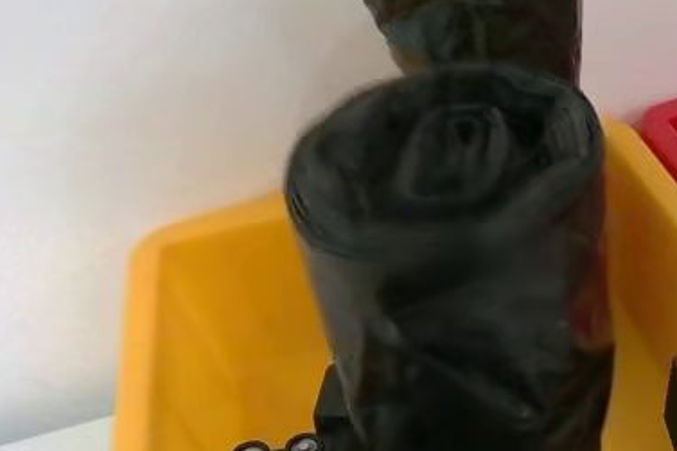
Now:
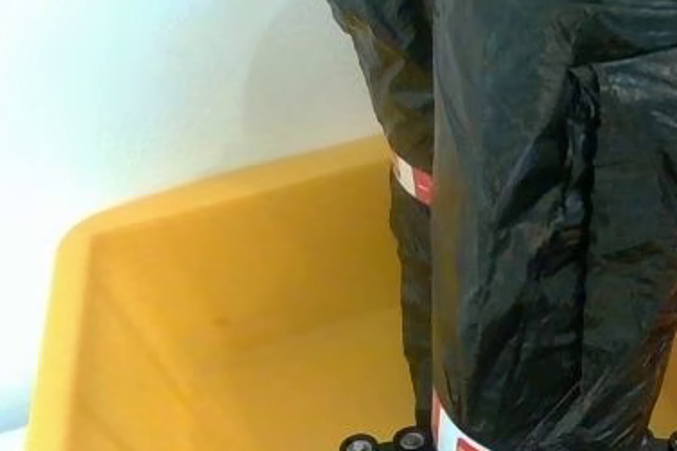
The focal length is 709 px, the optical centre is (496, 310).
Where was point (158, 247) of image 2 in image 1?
[217, 258]
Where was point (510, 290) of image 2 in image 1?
moved
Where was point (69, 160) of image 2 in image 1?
[141, 180]
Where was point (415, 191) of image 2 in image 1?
hidden
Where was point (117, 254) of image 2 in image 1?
[181, 264]
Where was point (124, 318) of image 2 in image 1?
[186, 322]
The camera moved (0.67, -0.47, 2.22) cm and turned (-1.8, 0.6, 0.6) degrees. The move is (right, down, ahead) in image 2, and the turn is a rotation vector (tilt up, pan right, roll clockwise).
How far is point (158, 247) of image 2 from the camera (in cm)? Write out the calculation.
Match in image 1: (217, 258)
Lens distortion: small
Without the rotation = (217, 258) rotated by (1.8, -0.6, -0.6) degrees = (207, 238)
Parallax in x = 207 − 158 = 49 px
Pixels from centre = 207 − 496 = -289 px
Depth = (focal length × move right − pixels from centre × move ahead) ÷ parallax = (709 × 0.67 − (-289) × 2.22) ÷ 49 = (475.03 − (-641.58)) ÷ 49 = 1116.61 ÷ 49 = 22.8 cm
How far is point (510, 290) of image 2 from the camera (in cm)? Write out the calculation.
Match in image 1: it moved, so can't triangulate
Depth by eye ≈ 9.8 cm
